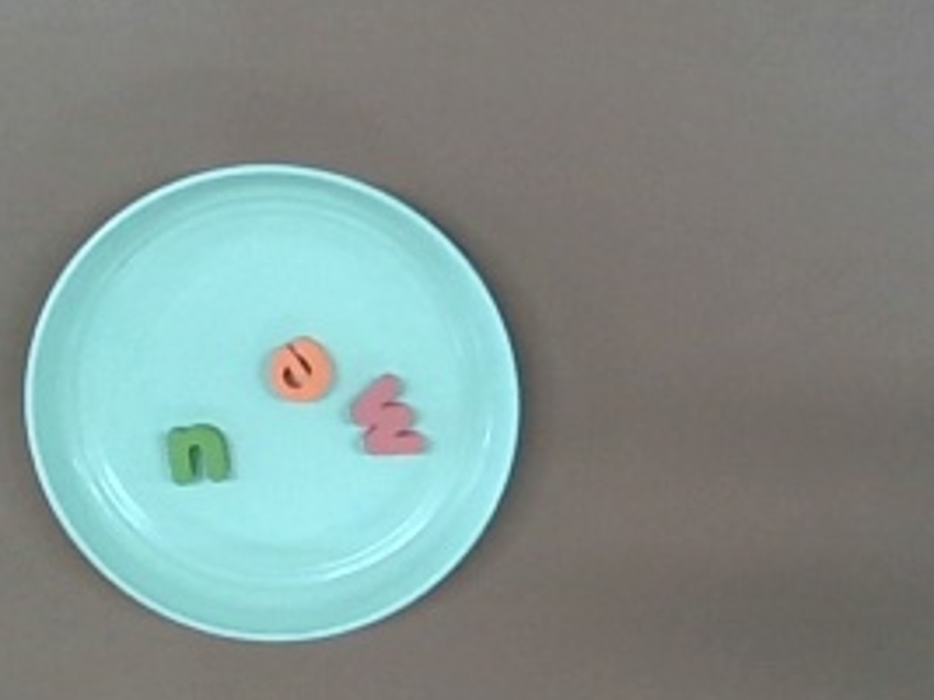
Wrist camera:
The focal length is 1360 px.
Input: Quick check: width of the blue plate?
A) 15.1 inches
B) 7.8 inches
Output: B)
